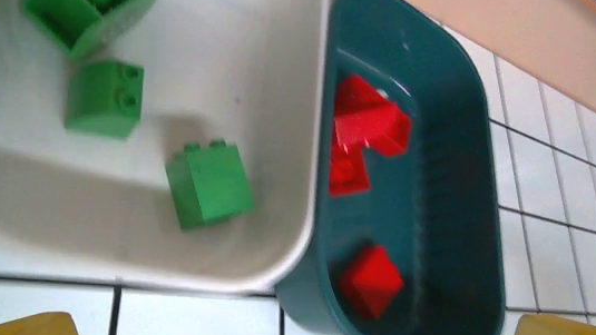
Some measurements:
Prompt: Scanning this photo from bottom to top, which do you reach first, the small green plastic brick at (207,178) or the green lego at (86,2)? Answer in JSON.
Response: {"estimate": "the small green plastic brick"}

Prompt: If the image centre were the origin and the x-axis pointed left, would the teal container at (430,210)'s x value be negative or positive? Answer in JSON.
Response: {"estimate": "negative"}

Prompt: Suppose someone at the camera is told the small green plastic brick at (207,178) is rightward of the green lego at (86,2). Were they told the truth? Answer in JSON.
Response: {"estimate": "yes"}

